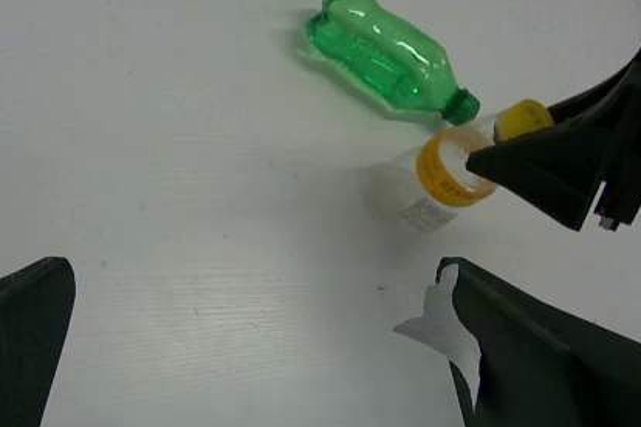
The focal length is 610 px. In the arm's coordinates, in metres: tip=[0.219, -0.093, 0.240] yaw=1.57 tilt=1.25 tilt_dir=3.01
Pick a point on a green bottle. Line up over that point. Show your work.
Green bottle: pixel (384, 56)
Where the gripper would land: (119, 358)
Error right in the image ≈ 0.182 m
Error up in the image ≈ 0.236 m
Image right, in the arm's axes = (cos(yaw), sin(yaw)) = (cos(1.57), sin(1.57)) = (0.001, 1.000)
Image up, in the arm's axes = (-sin(yaw), cos(yaw)) = (-1.000, 0.001)
Move = error right × image right + error up × image up = 0.182 × (0.001, 1.000) + 0.236 × (-1.000, 0.001) = (-0.236, 0.182) m
Target = tip + move = (0.219, -0.093) + (-0.236, 0.182) = (-0.017, 0.089) m
Distance to move = √((-0.236)² + 0.182²) = 0.298 m
Already lined up (within 0.02 m)? 0.298 ≥ 0.02, so no
